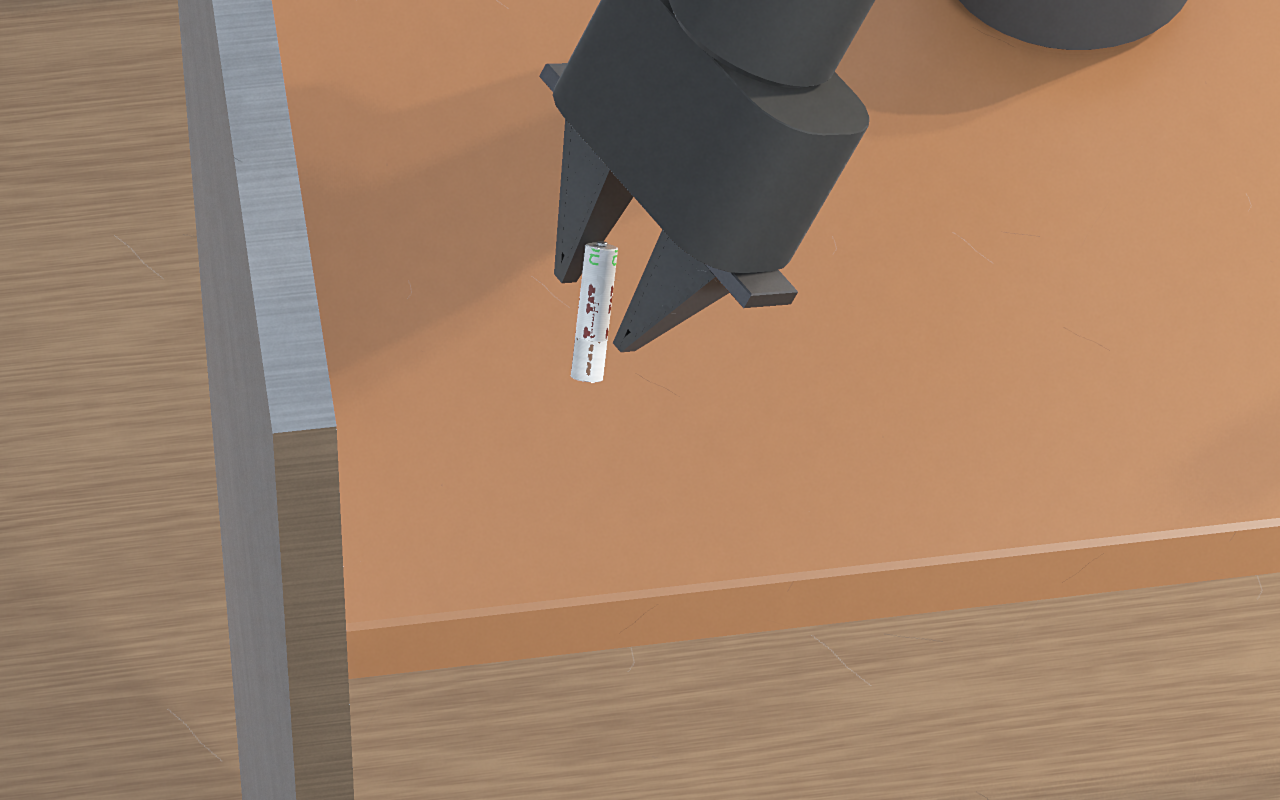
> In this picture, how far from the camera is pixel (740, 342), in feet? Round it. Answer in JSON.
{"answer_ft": 5}
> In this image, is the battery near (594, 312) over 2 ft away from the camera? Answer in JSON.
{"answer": true}
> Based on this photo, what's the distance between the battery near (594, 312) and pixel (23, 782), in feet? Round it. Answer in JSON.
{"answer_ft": 4}
